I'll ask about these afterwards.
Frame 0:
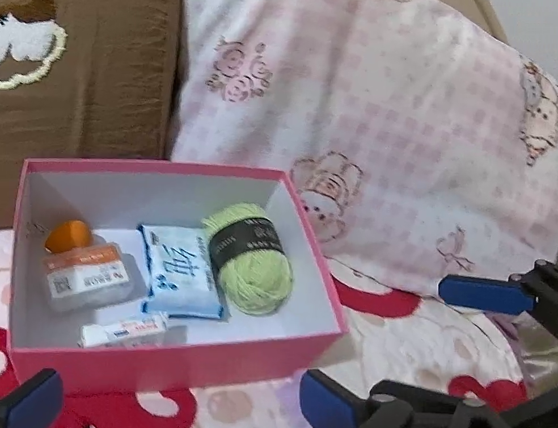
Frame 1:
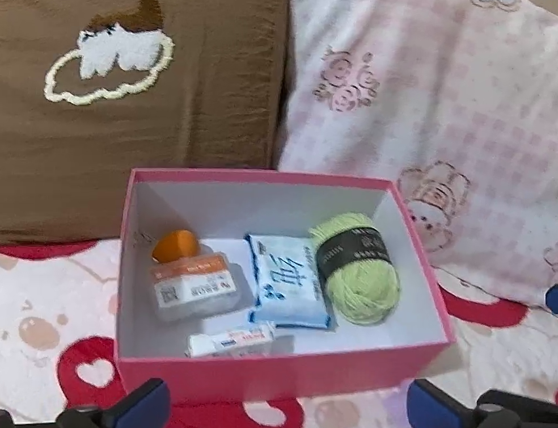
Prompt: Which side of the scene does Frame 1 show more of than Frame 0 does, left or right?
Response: left

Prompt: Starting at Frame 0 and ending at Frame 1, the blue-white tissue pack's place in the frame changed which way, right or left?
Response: right

